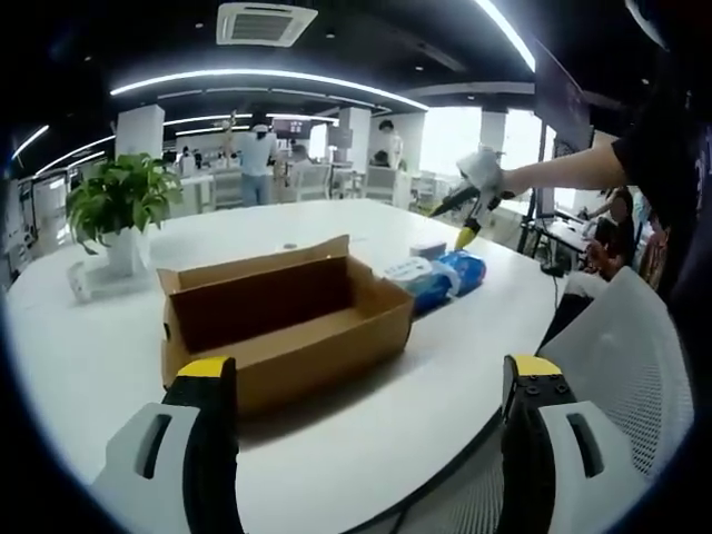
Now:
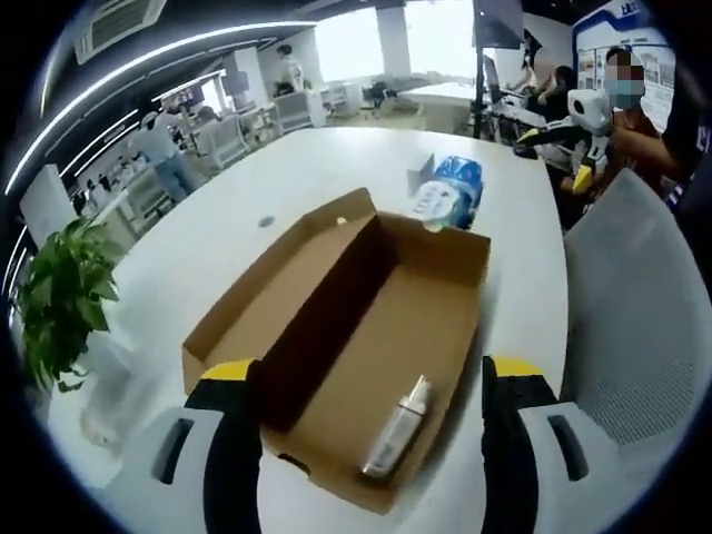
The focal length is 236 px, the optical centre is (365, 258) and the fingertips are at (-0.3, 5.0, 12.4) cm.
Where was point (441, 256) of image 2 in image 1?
[377, 307]
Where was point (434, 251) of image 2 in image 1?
[375, 302]
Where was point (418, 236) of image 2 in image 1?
[367, 282]
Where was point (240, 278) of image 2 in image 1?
[241, 260]
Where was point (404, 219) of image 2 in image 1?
[362, 265]
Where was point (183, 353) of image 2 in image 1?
[174, 273]
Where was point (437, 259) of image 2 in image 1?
[374, 310]
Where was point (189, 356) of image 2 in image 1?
[176, 279]
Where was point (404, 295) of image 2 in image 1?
[337, 326]
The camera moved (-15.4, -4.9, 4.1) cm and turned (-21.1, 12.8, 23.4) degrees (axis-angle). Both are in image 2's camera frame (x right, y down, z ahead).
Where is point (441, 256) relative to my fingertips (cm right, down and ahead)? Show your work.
Same point in image 1: (377, 307)
Lens distortion: small
With the camera's turn undone = (377, 307) rotated by (21.1, -12.8, -23.4) degrees = (326, 223)
Parallax in x = 326 - 441 = -115 px
Pixels from centre = 326 - 365 = -39 px
Depth = (focal length * move right - pixels from centre * move ahead) / parallax = (236 * (-15.4) - (-39) * 4.1) / (-115) = (-3634.4 - (-159.9)) / (-115) = -3474.5 / (-115) = 30.2 cm
Right of the camera: about 9.9 cm
Down from the camera: about -0.2 cm
From the fingertips = (right, down, depth) - fingertips = (9.9, -0.2, 30.2) - (-0.3, 5.0, 12.4) = (10.2, -5.2, 17.8) cm
Between the fingers? no
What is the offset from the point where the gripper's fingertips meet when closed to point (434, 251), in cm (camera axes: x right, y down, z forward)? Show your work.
Same point in image 1: (375, 302)
Lens distortion: small
With the camera's turn undone = (375, 302) rotated by (21.1, -12.8, -23.4) degrees = (322, 219)
Parallax in x = 322 - 434 = -112 px
Pixels from centre = 322 - 365 = -43 px
Depth = (focal length * move right - pixels from centre * move ahead) / parallax = (236 * (-15.4) - (-43) * 4.1) / (-112) = (-3634.4 - (-176.3)) / (-112) = -3458.1 / (-112) = 30.9 cm
Right of the camera: about 9.2 cm
Down from the camera: about -0.8 cm
From the fingertips = (right, down, depth) - fingertips = (9.2, -0.8, 30.9) - (-0.3, 5.0, 12.4) = (9.5, -5.8, 18.5) cm
Between the fingers? no
